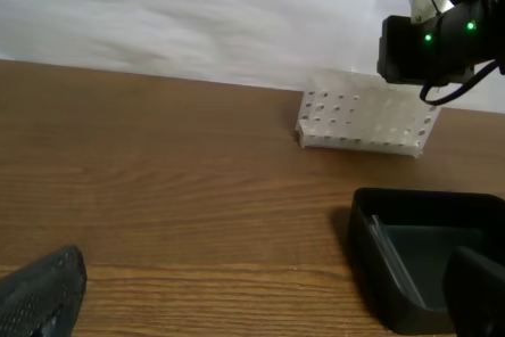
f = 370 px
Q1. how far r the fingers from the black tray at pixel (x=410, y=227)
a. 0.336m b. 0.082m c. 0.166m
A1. a.

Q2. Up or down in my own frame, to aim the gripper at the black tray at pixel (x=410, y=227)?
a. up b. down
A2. b.

